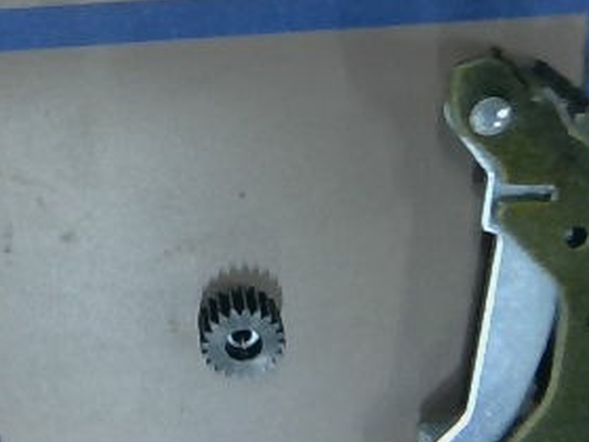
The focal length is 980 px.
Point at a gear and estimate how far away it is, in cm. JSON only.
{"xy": [240, 316], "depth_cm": 24.2}
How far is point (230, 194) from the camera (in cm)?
24.0
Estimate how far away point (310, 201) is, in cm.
24.3
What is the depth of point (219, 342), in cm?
24.4
